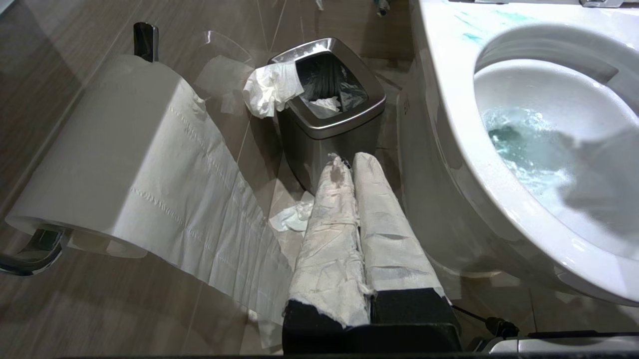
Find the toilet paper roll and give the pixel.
(99, 165)
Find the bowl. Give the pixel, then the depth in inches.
(450, 129), 16.2 inches
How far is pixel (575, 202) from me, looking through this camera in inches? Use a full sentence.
The depth of pixel (575, 202) is 19.7 inches.
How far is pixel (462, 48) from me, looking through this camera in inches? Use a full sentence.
The z-distance from the camera to pixel (462, 48) is 18.8 inches.
